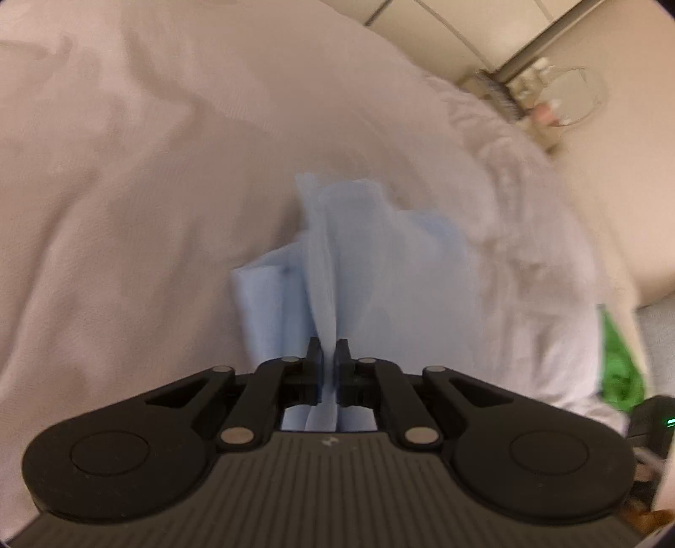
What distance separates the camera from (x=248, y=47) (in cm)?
27.6

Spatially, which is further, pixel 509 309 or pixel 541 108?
pixel 541 108

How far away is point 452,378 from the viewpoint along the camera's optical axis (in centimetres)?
8.8

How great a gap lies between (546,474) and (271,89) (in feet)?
1.15

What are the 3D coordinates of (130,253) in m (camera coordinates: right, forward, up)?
(-0.117, 0.155, 0.011)

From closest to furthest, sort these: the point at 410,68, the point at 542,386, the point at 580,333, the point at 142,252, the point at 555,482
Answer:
1. the point at 555,482
2. the point at 142,252
3. the point at 542,386
4. the point at 580,333
5. the point at 410,68

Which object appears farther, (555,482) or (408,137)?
(408,137)

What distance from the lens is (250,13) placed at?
369mm

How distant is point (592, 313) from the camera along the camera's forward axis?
53.7cm

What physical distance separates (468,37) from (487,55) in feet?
0.67

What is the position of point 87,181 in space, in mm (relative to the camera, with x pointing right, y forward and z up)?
(-157, 150, 58)

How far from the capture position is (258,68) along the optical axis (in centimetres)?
27.7

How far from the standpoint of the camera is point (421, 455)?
54 mm

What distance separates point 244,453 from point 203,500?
0.01 m

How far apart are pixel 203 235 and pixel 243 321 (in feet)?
0.20

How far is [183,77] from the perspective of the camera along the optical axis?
0.720 feet

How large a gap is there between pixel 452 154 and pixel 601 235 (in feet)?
3.37

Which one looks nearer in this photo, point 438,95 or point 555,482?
point 555,482

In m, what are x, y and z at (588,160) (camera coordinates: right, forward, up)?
(1.340, 1.173, 0.582)

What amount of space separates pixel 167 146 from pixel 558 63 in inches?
92.18

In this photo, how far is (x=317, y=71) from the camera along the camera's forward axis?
37.1 centimetres

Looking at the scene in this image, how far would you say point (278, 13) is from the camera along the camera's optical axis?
435mm

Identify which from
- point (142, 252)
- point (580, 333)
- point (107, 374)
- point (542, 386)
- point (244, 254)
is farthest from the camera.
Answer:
point (580, 333)
